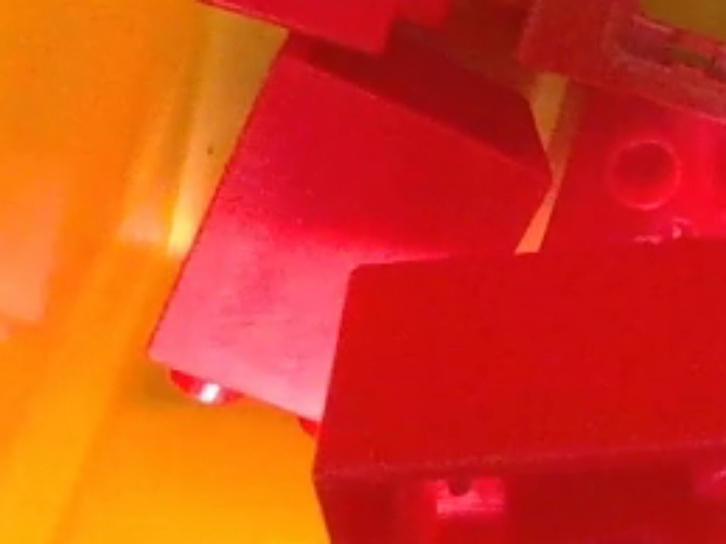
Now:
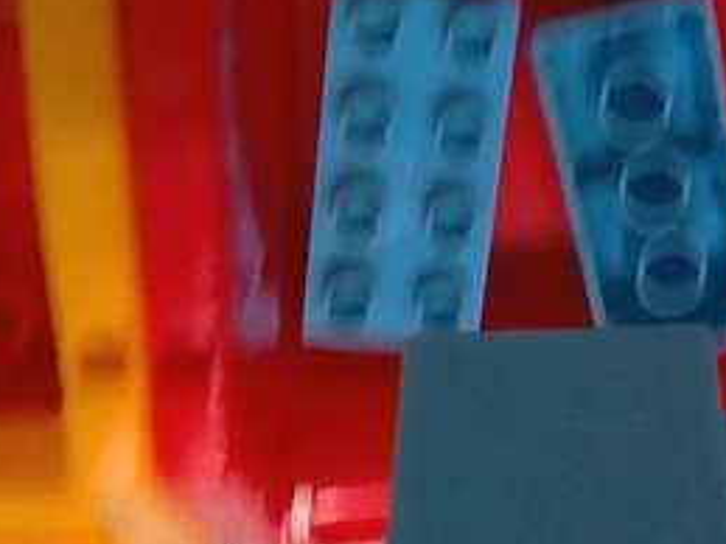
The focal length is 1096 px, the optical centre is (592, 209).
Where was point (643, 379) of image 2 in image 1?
moved
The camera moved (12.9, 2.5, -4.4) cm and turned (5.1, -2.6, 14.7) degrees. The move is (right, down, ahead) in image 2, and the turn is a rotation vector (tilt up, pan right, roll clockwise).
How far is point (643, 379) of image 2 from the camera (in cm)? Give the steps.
In image 1: it moved, so can't triangulate
Depth ~ 7.1 cm
